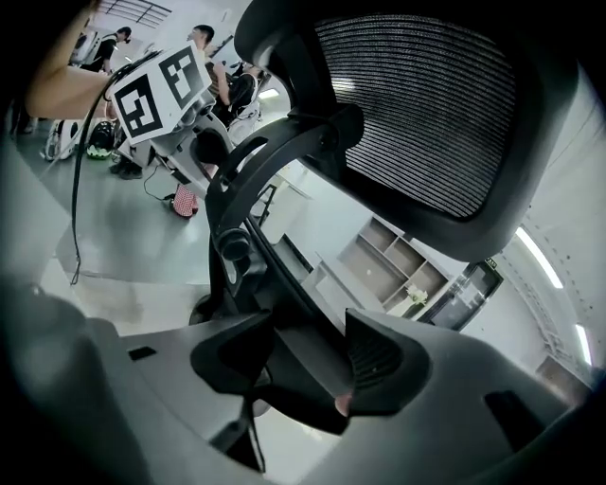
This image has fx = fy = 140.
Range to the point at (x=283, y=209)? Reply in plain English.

In this image, the depth of the point at (x=283, y=209) is roughly 1.61 m.

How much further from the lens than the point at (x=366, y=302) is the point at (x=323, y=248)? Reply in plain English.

The front-to-back separation from the point at (x=366, y=302) back to the point at (x=323, y=248) is 0.59 m.

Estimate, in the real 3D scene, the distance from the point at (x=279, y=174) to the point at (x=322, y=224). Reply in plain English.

The point at (x=322, y=224) lies at a distance from the point at (x=279, y=174) of about 0.90 m.

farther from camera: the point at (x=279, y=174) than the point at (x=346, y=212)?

Yes

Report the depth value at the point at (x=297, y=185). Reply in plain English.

The point at (x=297, y=185) has a depth from the camera of 1.58 m.

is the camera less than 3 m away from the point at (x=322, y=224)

Yes

